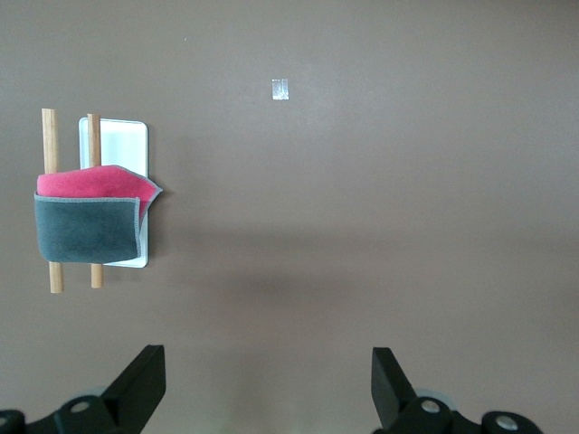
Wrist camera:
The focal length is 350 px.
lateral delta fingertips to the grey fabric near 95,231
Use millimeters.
Maybe 255 mm to the left.
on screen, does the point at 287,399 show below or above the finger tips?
In the frame, the point at 287,399 is below the finger tips.
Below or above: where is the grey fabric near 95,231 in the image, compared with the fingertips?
In the image, the grey fabric near 95,231 is above the fingertips.
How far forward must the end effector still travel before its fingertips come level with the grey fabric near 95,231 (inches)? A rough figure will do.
12 in from the fingertips.
